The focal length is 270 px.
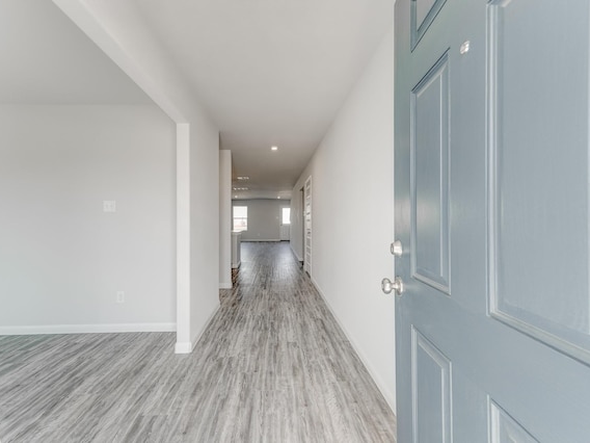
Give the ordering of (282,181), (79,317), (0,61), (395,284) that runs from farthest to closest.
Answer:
(282,181), (79,317), (0,61), (395,284)

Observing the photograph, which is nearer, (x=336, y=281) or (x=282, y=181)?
(x=336, y=281)

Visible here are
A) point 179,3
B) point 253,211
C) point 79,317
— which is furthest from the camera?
point 253,211

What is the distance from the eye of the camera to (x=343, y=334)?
9.43 feet

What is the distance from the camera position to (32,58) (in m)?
2.01

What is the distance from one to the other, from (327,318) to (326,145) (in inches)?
90.3

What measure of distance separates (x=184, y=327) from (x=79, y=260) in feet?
4.79

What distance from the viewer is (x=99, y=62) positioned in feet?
6.85

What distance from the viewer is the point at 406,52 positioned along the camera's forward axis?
96cm

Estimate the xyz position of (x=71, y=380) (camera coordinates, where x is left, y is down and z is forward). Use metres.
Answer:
(1.71, 1.21, 2.03)

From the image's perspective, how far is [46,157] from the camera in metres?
2.84

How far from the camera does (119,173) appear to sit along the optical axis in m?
2.92

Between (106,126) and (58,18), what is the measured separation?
1427 mm

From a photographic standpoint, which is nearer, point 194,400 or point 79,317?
point 194,400

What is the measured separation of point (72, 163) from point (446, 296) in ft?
11.9

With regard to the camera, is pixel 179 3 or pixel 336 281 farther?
pixel 336 281

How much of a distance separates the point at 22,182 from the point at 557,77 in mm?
4087

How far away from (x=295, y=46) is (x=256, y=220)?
12.8 meters

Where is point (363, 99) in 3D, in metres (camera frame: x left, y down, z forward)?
(-0.55, -1.00, 2.28)

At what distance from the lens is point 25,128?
2.81 m

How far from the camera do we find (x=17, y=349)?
2488mm

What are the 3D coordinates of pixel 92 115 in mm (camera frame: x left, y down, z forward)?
(2181, -1134, 2875)

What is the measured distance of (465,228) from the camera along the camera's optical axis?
0.64 m
